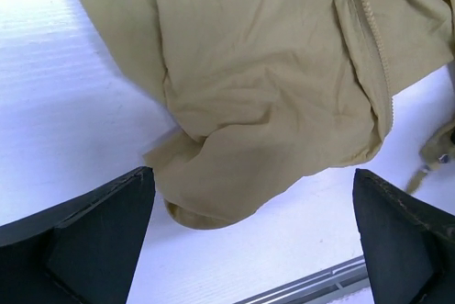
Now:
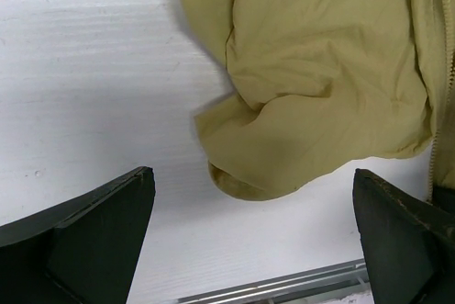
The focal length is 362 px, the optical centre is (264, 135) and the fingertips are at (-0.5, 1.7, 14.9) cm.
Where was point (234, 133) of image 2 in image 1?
[181, 168]
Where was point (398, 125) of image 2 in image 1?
[344, 138]
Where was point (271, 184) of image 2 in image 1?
[226, 211]
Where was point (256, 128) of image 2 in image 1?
[202, 160]
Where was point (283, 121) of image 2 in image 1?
[227, 150]
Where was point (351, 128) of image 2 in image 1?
[296, 147]
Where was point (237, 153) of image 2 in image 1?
[187, 188]
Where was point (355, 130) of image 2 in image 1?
[300, 149]
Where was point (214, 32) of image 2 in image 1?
[148, 75]
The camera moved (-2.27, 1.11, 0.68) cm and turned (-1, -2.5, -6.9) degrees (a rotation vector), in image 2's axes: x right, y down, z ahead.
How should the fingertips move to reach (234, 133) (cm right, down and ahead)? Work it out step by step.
Match in image 1: (181, 168)
Lens distortion: small
Without the rotation = (181, 168) rotated by (1, 2.5, 6.9) degrees = (195, 152)
Parallax in x = 195 − 234 = -39 px
Pixels from centre = 195 − 264 = -69 px
Depth = (focal length × move right − pixels from centre × move ahead) ÷ parallax = (362 × (-2.27) − (-69) × 0.68) ÷ (-39) = (-821.74 − (-46.92)) ÷ (-39) = -774.82 ÷ (-39) = 19.9 cm
Right of the camera = (x − centre x) × depth ÷ focal length = (234 − 264) × 19.9 ÷ 362 = -1.6 cm
Down from the camera = (y − centre y) × depth ÷ focal length = (133 − 135) × 19.9 ÷ 362 = -0.1 cm
Offset = (right, down, depth) − fingertips = (-1.6, -0.1, 19.9) − (-0.5, 1.7, 14.9) = (-1.1, -1.8, 5.0) cm
Between the fingers? no
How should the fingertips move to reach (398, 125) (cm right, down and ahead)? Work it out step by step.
Match in image 1: (344, 138)
Lens distortion: small
Without the rotation = (344, 138) rotated by (1, 2.5, 6.9) degrees = (360, 142)
Parallax in x = 360 − 398 = -38 px
Pixels from centre = 360 − 264 = 96 px
Depth = (focal length × move right − pixels from centre × move ahead) ÷ parallax = (362 × (-2.27) − 96 × 0.68) ÷ (-38) = (-821.74 − 65.28) ÷ (-38) = -887.02 ÷ (-38) = 23.3 cm
Right of the camera = (x − centre x) × depth ÷ focal length = (398 − 264) × 23.3 ÷ 362 = 8.6 cm
Down from the camera = (y − centre y) × depth ÷ focal length = (125 − 135) × 23.3 ÷ 362 = -0.6 cm
Offset = (right, down, depth) − fingertips = (8.6, -0.6, 23.3) − (-0.5, 1.7, 14.9) = (9.1, -2.3, 8.4) cm
Between the fingers? no
